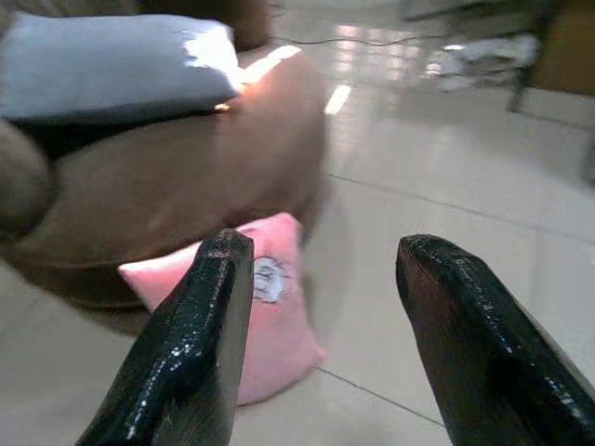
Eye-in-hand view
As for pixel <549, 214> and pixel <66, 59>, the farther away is pixel <549, 214>.
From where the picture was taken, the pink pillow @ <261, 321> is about 59.5 centimeters away.
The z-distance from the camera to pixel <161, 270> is 53.9 centimeters.
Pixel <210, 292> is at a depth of 6.6 centimeters.
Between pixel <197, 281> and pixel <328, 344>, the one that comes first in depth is pixel <197, 281>.
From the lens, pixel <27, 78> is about 62.4 centimeters away.
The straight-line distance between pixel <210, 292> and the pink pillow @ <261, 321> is 55.1 centimeters.
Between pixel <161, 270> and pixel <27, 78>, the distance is 40.7 centimeters.
